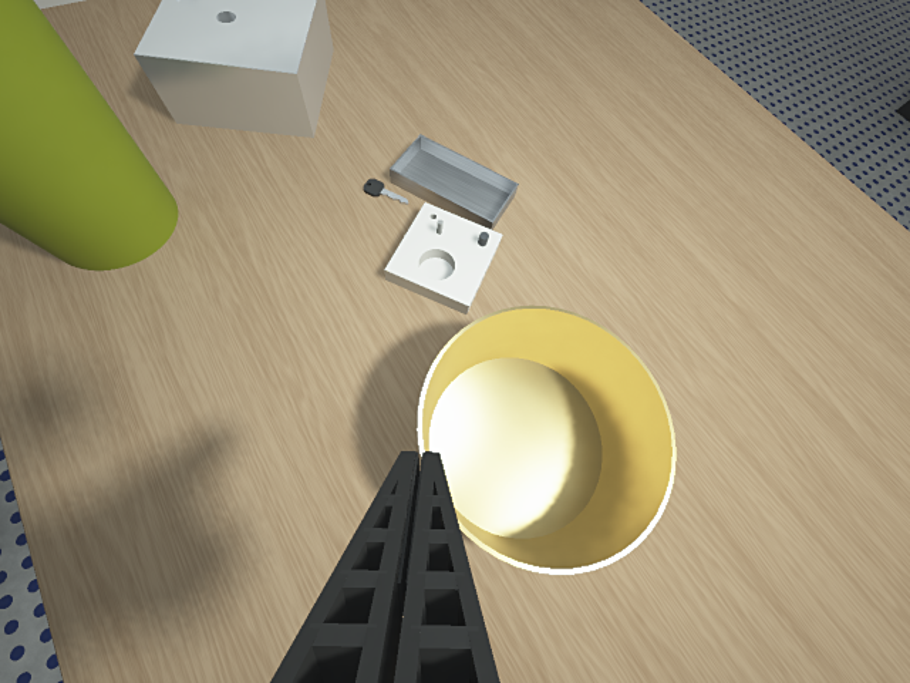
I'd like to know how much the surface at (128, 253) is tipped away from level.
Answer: 87°
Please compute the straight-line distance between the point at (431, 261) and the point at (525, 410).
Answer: 0.16 metres
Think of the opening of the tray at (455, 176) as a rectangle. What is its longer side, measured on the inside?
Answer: 0.12 metres
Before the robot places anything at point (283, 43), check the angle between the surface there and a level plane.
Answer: 0°
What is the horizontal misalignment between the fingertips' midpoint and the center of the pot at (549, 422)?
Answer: 0.09 metres
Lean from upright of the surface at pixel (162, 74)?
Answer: 0°
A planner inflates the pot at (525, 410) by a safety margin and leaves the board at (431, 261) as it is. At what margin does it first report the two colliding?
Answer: 0.04 metres
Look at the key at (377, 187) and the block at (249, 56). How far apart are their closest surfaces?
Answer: 0.08 metres
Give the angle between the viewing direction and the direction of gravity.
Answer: 23°
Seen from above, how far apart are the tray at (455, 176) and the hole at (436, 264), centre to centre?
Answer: 0.11 metres
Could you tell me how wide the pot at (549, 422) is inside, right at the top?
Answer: 0.16 metres
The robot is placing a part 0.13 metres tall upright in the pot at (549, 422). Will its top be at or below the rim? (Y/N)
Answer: N
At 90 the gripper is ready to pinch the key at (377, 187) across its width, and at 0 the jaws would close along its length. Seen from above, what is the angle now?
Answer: 25°
